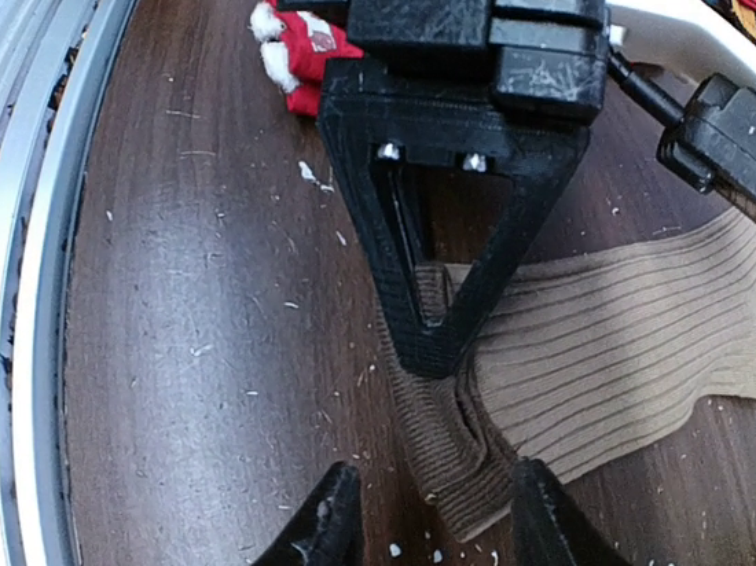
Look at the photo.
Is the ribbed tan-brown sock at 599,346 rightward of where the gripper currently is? Yep
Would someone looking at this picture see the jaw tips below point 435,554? Nope.
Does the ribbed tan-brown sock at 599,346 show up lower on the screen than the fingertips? Nope.
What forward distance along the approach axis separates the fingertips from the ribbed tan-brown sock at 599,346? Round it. The ribbed tan-brown sock at 599,346: 6 centimetres.
